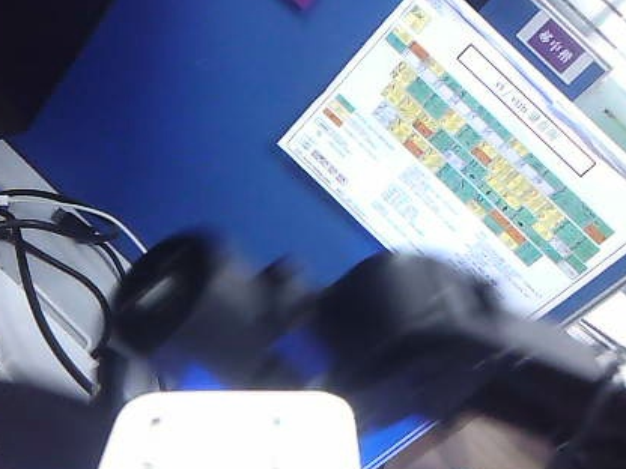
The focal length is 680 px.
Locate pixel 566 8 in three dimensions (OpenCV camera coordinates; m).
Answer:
(0.639, -0.571, 1.723)

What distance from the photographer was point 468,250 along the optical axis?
65.3 centimetres

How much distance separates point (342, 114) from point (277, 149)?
80 mm

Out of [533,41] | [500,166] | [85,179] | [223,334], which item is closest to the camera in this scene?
[223,334]

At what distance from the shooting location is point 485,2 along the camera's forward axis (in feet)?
5.415

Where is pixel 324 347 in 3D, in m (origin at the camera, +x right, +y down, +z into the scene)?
(0.005, 0.047, 0.286)

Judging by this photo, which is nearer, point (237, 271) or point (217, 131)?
point (237, 271)

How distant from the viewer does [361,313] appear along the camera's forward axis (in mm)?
290

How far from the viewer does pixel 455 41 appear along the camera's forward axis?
0.600m

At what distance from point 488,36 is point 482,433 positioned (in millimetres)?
1243

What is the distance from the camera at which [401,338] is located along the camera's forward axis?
27.4 centimetres

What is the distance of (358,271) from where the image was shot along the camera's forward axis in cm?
30.9

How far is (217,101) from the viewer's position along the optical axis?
697mm

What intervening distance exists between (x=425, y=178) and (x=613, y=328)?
1399mm

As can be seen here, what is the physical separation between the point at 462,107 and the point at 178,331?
0.428m

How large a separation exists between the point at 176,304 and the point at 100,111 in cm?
54.1

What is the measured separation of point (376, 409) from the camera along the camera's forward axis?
285 mm

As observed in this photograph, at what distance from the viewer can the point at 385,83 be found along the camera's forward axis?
2.065 ft

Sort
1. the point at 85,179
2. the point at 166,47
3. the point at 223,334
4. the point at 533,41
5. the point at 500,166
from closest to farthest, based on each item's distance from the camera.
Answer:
1. the point at 223,334
2. the point at 500,166
3. the point at 166,47
4. the point at 85,179
5. the point at 533,41

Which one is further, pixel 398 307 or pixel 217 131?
pixel 217 131

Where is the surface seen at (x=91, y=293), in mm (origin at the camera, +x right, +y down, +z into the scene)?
(-238, 64, 733)

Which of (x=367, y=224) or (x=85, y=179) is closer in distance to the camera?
(x=367, y=224)

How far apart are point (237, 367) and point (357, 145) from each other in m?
0.417
